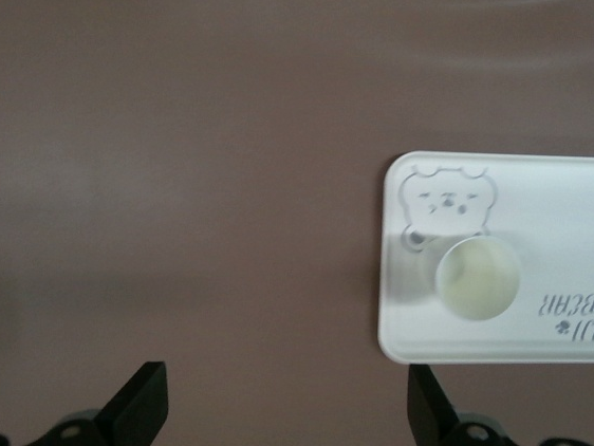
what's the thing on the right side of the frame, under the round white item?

a white tray with a cartoon animal drawing

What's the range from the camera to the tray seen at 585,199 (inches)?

16.7 inches.

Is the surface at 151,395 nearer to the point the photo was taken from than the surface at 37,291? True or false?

True.

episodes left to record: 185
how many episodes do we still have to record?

185 episodes

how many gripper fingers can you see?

two

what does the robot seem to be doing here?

It looks like it's either placing a cup on a tray or about to pick it up.

